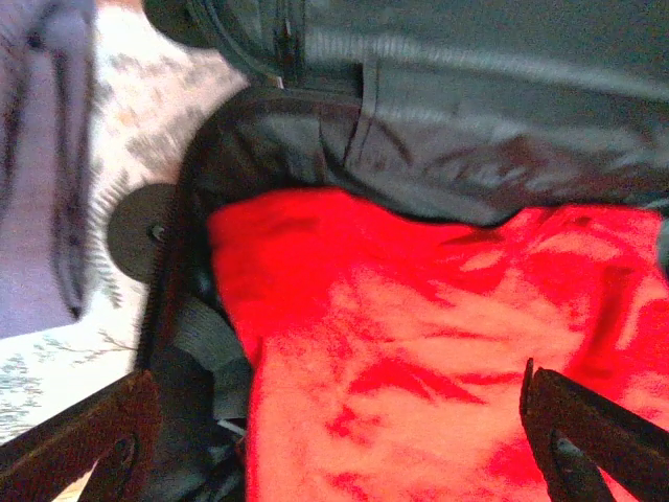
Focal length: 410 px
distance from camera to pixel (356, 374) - 7.8 in
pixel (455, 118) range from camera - 8.4 in
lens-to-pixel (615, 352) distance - 9.0 in
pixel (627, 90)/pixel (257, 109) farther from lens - pixel (627, 90)
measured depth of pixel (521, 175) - 9.7 in
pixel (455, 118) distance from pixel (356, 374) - 5.5 in
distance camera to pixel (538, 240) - 10.9 in
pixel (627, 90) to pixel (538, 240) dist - 3.9 in
